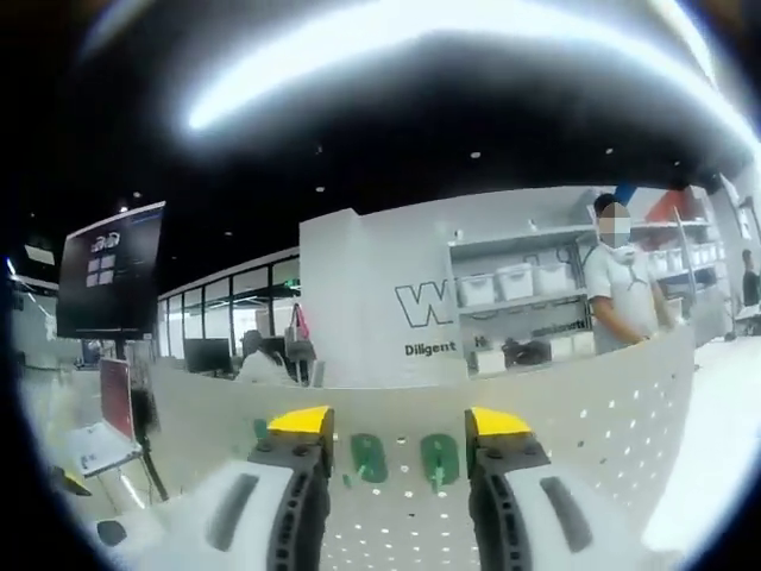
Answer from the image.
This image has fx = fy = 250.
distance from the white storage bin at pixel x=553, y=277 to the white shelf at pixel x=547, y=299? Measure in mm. ~196 millimetres.
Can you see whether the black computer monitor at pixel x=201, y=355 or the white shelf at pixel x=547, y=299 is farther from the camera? The black computer monitor.
